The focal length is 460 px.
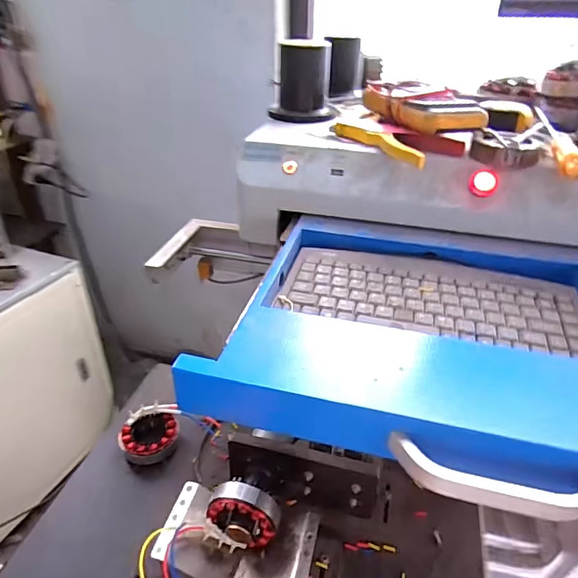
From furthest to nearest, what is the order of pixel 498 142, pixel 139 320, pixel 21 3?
1. pixel 139 320
2. pixel 21 3
3. pixel 498 142

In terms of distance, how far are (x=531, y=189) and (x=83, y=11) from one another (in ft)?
4.84

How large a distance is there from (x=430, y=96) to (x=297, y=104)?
195mm

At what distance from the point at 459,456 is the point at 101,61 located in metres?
1.65

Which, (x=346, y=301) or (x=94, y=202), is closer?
(x=346, y=301)

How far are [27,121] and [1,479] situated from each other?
1.15 m

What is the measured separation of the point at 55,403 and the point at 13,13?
121.8 centimetres

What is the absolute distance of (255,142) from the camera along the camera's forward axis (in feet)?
1.94

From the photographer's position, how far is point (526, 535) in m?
0.61

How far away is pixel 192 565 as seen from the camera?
529 millimetres

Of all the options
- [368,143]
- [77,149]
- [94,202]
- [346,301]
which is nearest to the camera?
[346,301]

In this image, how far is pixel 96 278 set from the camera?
2002 millimetres

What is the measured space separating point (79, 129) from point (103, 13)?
0.42 meters

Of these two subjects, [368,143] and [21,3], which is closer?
[368,143]

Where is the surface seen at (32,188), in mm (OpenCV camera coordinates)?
(-926, -364, 1649)

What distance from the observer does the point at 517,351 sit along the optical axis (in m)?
0.41

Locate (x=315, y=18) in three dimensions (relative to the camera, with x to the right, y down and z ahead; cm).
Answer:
(7.6, -76.9, 129.9)

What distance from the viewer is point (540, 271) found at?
0.50 metres

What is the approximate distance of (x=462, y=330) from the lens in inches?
16.82

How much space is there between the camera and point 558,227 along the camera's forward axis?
0.52m

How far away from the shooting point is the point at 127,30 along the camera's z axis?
139.7 centimetres

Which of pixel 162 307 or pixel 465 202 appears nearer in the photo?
pixel 465 202

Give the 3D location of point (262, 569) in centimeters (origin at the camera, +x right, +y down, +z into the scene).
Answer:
(-3.1, 33.1, 54.0)
